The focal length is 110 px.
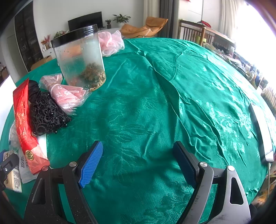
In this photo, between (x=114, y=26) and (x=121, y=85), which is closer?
(x=121, y=85)

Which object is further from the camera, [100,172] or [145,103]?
[145,103]

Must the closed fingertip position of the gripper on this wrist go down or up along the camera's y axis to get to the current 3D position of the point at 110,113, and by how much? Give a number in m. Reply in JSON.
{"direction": "up", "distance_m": 0.039}

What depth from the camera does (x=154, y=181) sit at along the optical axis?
0.314ft

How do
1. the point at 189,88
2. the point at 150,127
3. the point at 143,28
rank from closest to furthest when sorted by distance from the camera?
the point at 150,127, the point at 189,88, the point at 143,28

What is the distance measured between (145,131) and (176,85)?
119 mm

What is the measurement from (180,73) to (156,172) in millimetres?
220

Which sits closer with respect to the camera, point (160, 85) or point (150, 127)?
point (150, 127)

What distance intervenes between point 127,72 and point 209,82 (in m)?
0.201

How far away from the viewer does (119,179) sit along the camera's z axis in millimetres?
98

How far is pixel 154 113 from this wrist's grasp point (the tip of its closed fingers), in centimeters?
5.1

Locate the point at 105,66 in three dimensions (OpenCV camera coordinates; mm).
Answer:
(-79, -125, 245)

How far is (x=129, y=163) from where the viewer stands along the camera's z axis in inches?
4.32

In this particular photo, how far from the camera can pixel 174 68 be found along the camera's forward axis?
23.4 centimetres

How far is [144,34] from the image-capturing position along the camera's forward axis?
1463 mm

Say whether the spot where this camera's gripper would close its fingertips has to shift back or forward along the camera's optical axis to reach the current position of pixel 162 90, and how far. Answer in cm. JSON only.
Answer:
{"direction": "forward", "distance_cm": 5.2}

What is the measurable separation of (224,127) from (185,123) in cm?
7.8

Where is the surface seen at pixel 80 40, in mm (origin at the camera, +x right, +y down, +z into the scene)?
(-82, -110, 111)

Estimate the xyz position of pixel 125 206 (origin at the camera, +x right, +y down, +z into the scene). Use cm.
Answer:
(-1.0, 9.3, 7.9)

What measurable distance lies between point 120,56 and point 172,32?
2704mm

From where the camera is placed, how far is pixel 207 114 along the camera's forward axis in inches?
5.76

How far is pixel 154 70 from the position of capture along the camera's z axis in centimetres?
22.2

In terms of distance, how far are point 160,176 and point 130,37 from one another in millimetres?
2135

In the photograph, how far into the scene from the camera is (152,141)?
12.5cm

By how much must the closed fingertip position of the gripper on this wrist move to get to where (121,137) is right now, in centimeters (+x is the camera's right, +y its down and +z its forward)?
(-1.9, -0.9, 0.0)

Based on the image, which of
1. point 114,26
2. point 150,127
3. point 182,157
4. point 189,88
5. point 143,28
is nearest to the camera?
point 182,157

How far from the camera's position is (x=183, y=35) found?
5.816 ft
